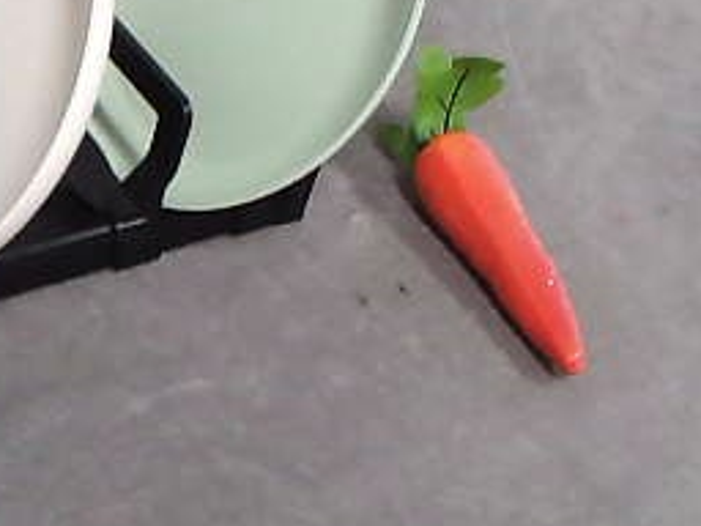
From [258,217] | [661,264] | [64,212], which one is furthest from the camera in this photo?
[661,264]

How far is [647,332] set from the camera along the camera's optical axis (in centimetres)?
60.9

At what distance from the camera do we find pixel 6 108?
43.5 cm

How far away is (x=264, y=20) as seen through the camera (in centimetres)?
56.2

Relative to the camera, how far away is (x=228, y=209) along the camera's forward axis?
1.828 ft

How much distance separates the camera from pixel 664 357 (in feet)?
1.967

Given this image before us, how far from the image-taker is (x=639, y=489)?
1.742ft

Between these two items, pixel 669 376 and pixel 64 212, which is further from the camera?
pixel 669 376

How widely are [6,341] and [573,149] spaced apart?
1.146 ft

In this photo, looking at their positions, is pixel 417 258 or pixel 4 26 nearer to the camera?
pixel 4 26

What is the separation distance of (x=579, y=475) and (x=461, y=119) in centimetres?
19.9

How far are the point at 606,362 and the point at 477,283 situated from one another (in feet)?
0.235

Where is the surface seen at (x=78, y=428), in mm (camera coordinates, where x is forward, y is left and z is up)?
(464, 102, -62)

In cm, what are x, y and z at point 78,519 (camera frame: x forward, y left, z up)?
(43.6, 9.7, -9.1)

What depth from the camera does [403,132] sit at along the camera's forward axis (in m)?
0.650

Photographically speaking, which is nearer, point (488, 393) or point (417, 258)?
point (488, 393)

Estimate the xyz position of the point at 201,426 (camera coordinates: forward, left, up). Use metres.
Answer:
(0.482, 0.058, -0.063)

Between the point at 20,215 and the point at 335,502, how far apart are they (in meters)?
0.160

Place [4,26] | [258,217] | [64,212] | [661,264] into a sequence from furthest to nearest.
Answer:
[661,264] → [258,217] → [64,212] → [4,26]

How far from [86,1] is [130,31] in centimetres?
14.6

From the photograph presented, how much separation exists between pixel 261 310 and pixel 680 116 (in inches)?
13.56

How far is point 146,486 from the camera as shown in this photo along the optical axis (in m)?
0.454

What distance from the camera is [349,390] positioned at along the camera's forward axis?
0.520m
